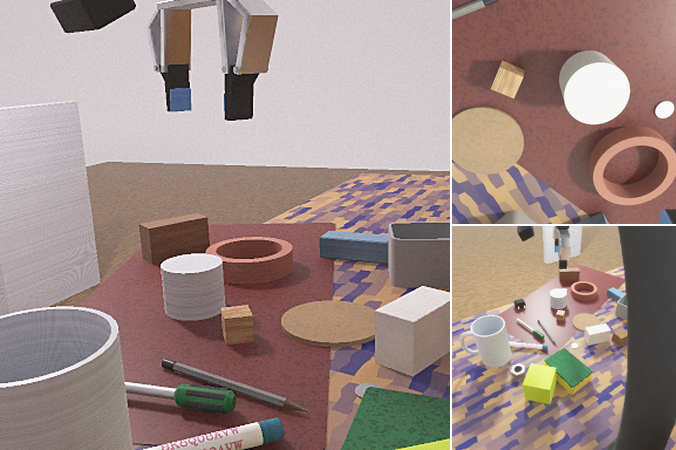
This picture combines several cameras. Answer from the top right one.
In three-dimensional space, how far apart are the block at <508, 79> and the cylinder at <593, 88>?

about 7.9 cm

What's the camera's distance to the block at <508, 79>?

about 23.9 cm

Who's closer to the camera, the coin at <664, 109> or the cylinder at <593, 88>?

the cylinder

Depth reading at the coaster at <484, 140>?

about 28.6 cm

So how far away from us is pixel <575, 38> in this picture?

about 25.4 cm

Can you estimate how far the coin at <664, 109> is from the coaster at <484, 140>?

about 20.5 cm

